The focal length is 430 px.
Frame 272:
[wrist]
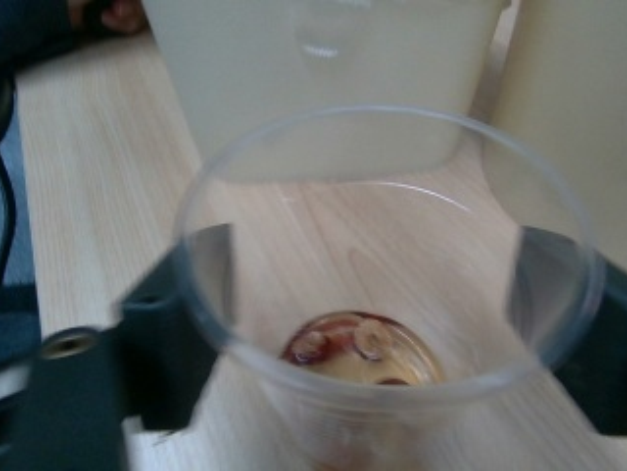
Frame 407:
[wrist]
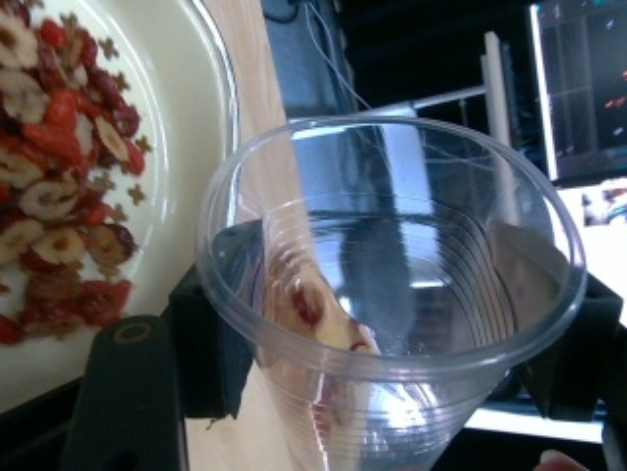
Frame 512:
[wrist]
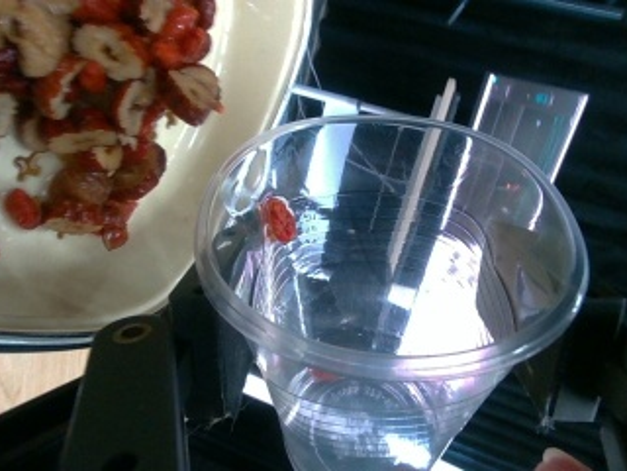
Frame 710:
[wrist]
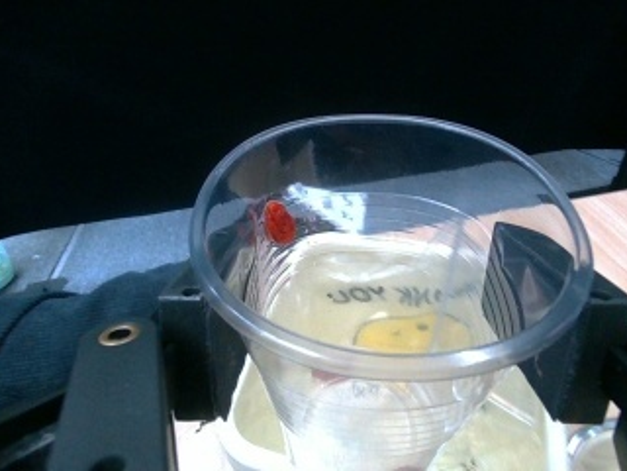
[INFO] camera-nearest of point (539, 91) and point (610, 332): point (610, 332)
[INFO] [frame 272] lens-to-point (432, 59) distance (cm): 17
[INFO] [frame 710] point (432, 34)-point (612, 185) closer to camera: point (432, 34)
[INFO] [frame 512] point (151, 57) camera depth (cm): 10
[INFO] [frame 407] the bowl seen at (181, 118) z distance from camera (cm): 16
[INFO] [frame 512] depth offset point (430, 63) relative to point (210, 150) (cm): 174
